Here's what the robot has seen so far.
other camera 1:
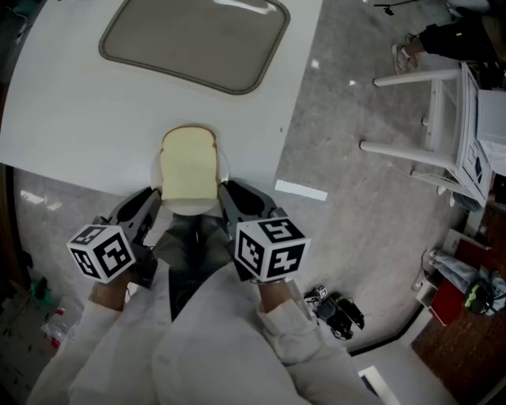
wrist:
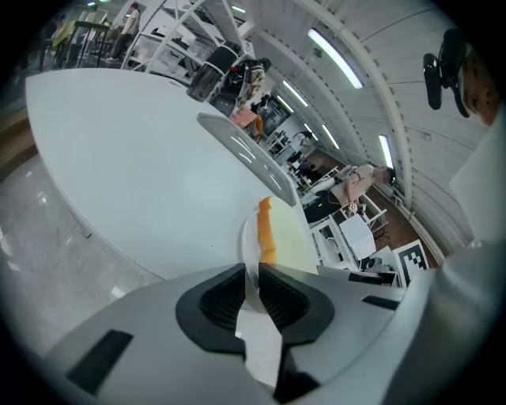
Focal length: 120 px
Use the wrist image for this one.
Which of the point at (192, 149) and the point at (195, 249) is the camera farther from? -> point at (192, 149)
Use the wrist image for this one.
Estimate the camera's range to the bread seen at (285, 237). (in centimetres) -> 13.2
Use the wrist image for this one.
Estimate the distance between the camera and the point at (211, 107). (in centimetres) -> 41.7
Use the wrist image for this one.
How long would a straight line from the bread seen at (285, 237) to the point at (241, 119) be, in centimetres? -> 242.9
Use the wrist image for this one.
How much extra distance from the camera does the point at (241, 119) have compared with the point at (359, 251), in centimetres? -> 103.5
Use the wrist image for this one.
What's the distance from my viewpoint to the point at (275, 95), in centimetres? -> 437.2
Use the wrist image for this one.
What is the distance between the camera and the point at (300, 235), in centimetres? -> 14.7
